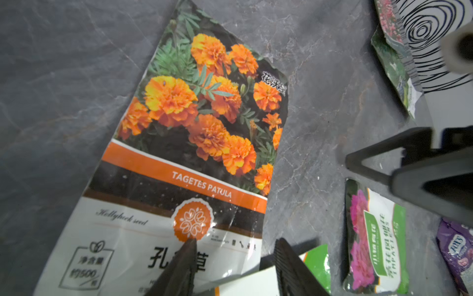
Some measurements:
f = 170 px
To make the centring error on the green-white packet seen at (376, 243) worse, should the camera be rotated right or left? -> left
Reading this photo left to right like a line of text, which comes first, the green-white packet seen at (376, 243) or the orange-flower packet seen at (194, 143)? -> the orange-flower packet
